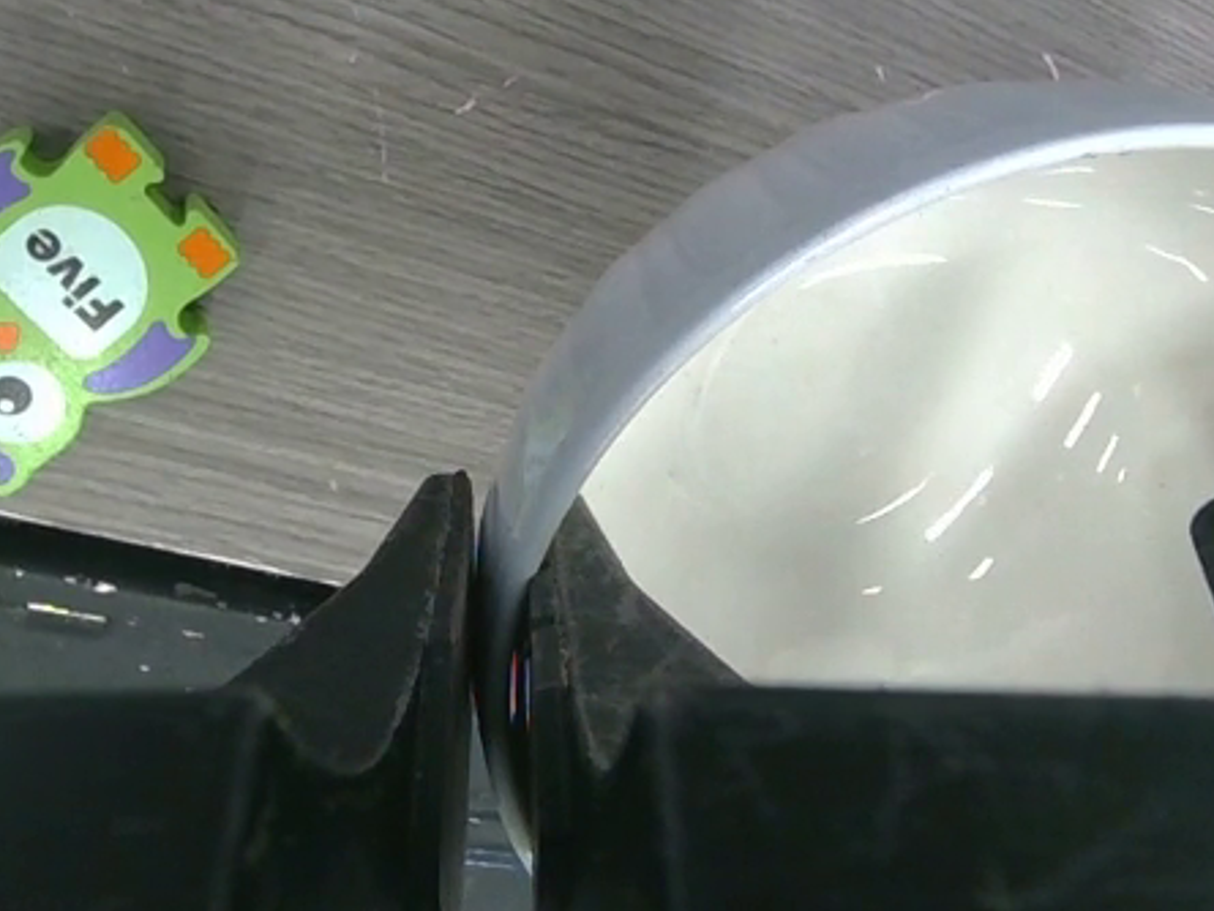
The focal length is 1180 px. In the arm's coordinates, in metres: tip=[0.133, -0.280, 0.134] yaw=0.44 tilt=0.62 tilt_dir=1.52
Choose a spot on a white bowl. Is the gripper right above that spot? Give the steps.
White bowl: pixel (1103, 399)
Where the gripper would land: (321, 288)
Error right in the picture ≈ 0.089 m
Error up in the picture ≈ 0.008 m (measured in the arm's xy plane; from this camera angle, the point appears below the landing spot)
Picture right, in the arm's axes = (cos(yaw), sin(yaw)) = (cos(0.44), sin(0.44)) = (0.905, 0.426)
Picture up, in the arm's axes = (-sin(yaw), cos(yaw)) = (-0.426, 0.905)
Move = error right · picture right + error up · picture up = 0.089 · (0.905, 0.426) + 0.008 · (-0.426, 0.905) = (0.077, 0.045) m
Target = tip + move = (0.133, -0.280) + (0.077, 0.045) = (0.210, -0.235) m
Length of the move = √(0.077² + 0.045²) = 0.089 m
Lined up (within 0.02 m)? 0.089 ≥ 0.02, so no
